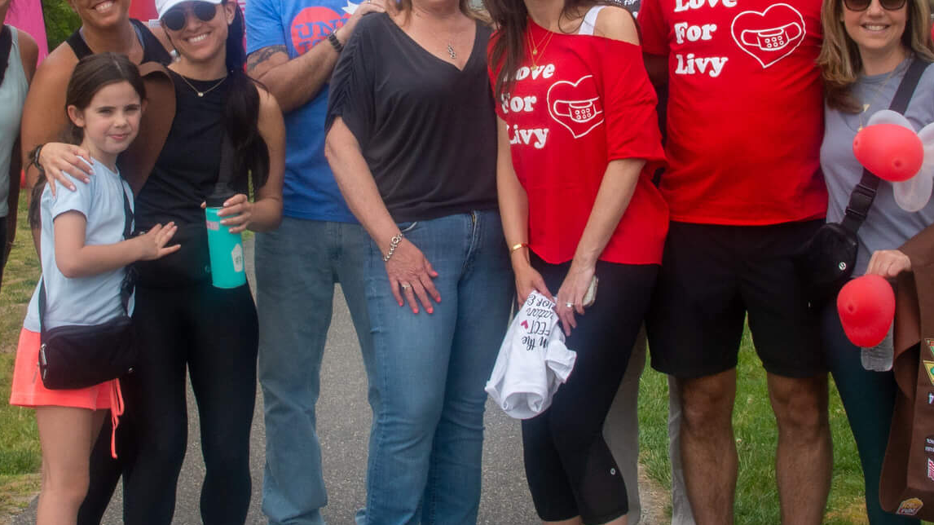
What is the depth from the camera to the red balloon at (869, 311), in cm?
325.6
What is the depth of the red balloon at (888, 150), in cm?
324.0
